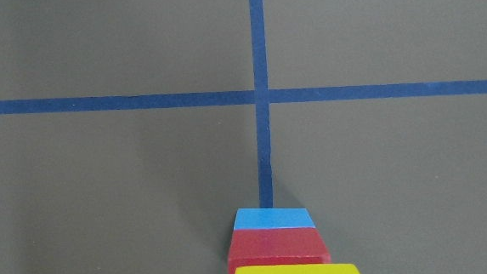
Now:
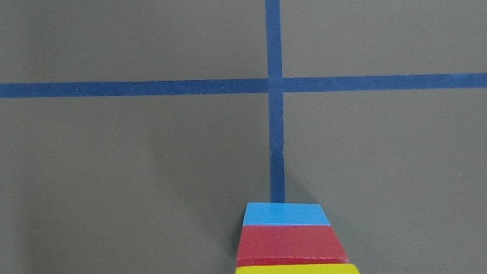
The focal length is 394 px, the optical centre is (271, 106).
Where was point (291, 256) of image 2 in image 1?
[278, 254]
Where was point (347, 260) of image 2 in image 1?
[332, 260]
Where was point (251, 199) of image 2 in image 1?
[241, 205]
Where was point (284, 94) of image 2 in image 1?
[270, 104]
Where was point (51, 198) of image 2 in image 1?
[48, 209]
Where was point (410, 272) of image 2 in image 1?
[392, 271]
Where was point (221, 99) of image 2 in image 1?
[210, 111]
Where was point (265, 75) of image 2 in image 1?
[252, 87]
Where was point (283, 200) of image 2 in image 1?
[271, 205]
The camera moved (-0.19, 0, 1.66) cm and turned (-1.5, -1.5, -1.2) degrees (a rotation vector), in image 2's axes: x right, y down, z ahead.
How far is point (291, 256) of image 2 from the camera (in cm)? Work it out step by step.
Same point in image 1: (278, 254)
Lens distortion: small
Corrected for the turn = (278, 254) rotated by (1.5, 1.5, 1.2) degrees = (285, 243)
Shift in y = 243 − 256 = -13 px
Pixels from centre = 243 − 106 = 137 px
Depth = (focal length × move down − pixels from centre × move ahead) ÷ shift = (394 × 0 − 137 × 1.66) ÷ (-13) = (0 − 227.42) ÷ (-13) = -227.42 ÷ (-13) = 17.5 cm
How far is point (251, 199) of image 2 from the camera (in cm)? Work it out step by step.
Same point in image 1: (241, 205)
Lens distortion: small
Corrected for the turn = (241, 205) rotated by (1.5, 1.5, 1.2) degrees = (250, 193)
Shift in y = 193 − 199 = -6 px, too small to triangulate
Depth by eye ≈ 27.2 cm
